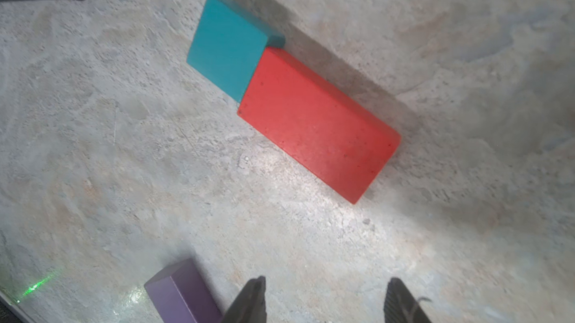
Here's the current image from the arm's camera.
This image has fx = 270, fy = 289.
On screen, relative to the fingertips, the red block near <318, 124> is higher.
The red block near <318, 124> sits 2.1 inches from the gripper's fingertips.
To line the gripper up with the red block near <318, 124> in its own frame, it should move 0.1 inches left and 1.7 inches up.
